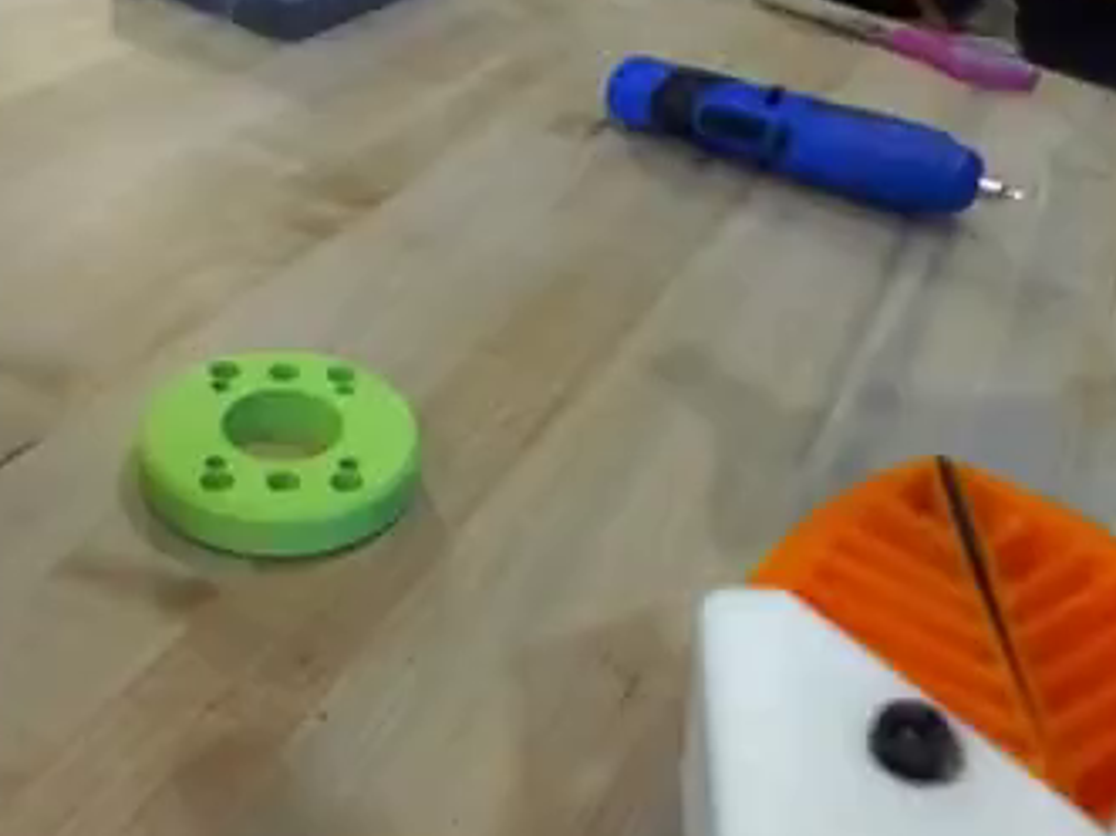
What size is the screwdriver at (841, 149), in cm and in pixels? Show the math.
True size ≈ 24.0 cm
Opposite edges: (607, 86), (1007, 195)
Size in pixels = √((1007 - 607)² + (195 - 86)²) = 415 px
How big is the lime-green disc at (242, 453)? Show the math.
True size ≈ 8.4 cm
Opposite edges: (139, 453), (416, 453)
Size in pixels = 416 - 139 = 277 px
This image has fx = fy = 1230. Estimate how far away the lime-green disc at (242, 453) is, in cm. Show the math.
Distance = focal length × true size / size in pixels = 1230 × 8.4 / 277 = 37.3 cm
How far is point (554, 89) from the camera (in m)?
0.708
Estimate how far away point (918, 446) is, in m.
0.492
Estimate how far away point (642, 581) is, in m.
0.401
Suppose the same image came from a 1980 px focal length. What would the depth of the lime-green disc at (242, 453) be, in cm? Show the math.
Distance = focal length × true size / size in pixels = 1980 × 8.4 / 277 = 60.0 cm
